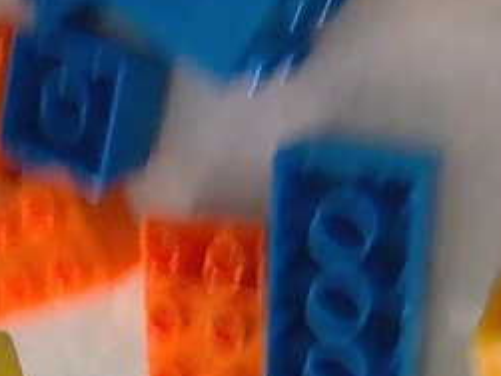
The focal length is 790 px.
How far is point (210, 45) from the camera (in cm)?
15.5
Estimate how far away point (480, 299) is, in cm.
17.6
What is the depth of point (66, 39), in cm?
17.9
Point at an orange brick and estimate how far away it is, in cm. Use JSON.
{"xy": [208, 341], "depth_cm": 17.6}
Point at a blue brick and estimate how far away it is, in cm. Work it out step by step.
Location: (346, 291)
Edges: (265, 292), (425, 304)
Span in pixels = sqrt((425 - 265)^2 + (304 - 292)^2) = 160 px
Physical span: about 3.4 cm
Depth = focal length * physical span / span in pixels = 790 * 3.4 / 160 = 16.8 cm
